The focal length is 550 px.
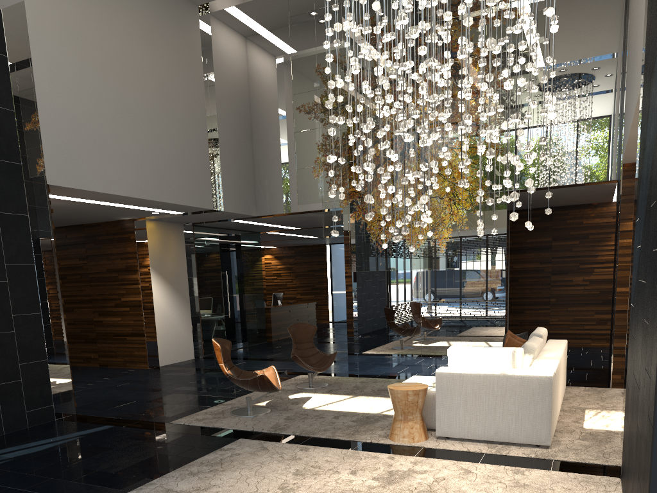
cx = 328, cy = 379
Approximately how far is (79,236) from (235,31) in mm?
4769

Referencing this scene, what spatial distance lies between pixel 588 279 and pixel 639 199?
8.17m

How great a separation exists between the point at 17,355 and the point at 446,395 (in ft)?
15.7

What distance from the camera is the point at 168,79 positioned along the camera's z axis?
8293mm

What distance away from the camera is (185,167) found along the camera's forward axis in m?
8.71

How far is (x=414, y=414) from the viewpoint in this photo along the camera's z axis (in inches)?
206

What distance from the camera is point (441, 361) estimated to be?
9.56 meters

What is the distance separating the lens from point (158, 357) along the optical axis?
1103cm

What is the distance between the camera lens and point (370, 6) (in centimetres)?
812

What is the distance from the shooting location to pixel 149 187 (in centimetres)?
803

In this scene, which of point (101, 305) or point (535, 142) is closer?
point (535, 142)

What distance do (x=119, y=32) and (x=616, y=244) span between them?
727 centimetres

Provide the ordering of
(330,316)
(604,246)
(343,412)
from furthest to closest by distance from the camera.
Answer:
1. (330,316)
2. (604,246)
3. (343,412)

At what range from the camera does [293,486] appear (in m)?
4.24

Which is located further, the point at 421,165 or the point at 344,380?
the point at 344,380

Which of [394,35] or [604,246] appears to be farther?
[604,246]

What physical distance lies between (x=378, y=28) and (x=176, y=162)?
6.54 meters

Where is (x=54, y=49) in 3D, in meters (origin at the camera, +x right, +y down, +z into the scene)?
(-3.25, -3.91, 6.56)

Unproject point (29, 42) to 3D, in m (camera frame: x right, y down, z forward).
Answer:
(-3.39, -3.82, 6.27)

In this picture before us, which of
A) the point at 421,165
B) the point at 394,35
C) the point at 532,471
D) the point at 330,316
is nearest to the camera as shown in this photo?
the point at 421,165

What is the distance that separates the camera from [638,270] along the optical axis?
3.38 m

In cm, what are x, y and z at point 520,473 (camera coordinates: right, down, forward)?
(150, 73, 432)

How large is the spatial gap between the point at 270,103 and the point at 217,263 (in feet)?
12.1
